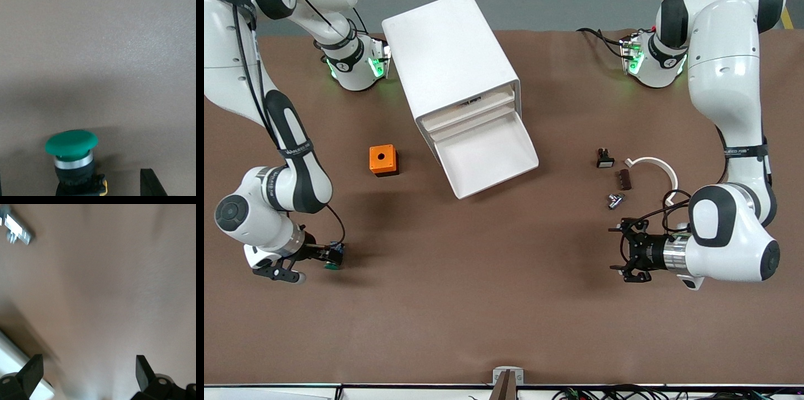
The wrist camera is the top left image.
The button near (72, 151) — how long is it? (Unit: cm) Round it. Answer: About 4 centimeters.
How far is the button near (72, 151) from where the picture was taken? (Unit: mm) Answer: About 164 millimeters.
